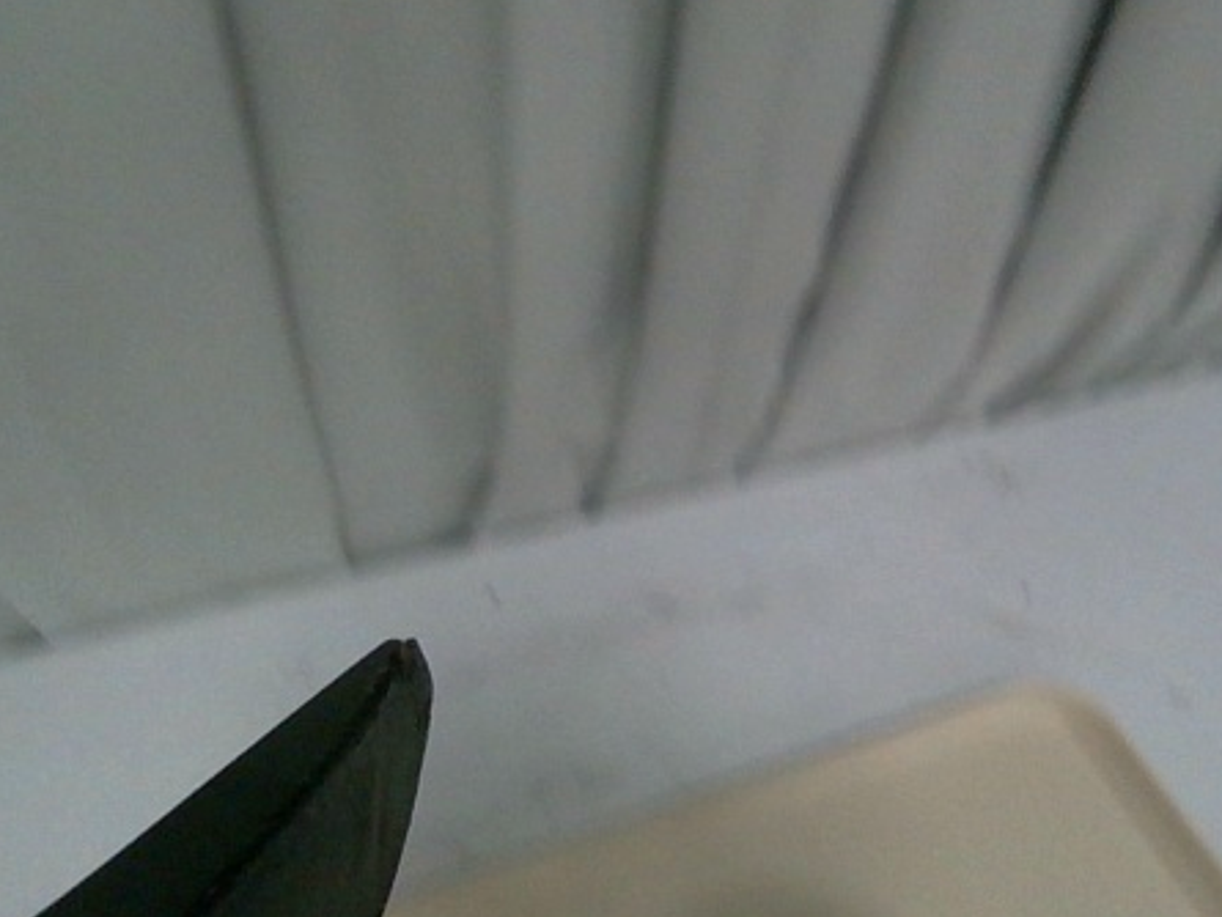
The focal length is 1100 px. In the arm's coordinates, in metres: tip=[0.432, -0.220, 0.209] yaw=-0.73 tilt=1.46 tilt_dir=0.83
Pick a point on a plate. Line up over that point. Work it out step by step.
Plate: at (1039, 871)
Going straight down, the gripper lands: below the picture
Offset right in the picture ~ 0.125 m
Offset up in the picture ~ 0.147 m
Picture right, in the arm's axes = (cos(yaw), sin(yaw)) = (cos(-0.73), sin(-0.73)) = (0.745, -0.667)
Picture up, in the arm's axes = (-sin(yaw), cos(yaw)) = (0.667, 0.745)
Move = offset right * picture right + offset up * picture up = 0.125 * (0.745, -0.667) + 0.147 * (0.667, 0.745) = (0.191, 0.026) m
Target = tip + move = (0.432, -0.220) + (0.191, 0.026) = (0.623, -0.194) m
Distance to move = sqrt(0.191**2 + 0.026**2) = 0.193 m
Lined up before moving (within 0.02 m)? 0.193 >= 0.02, so no
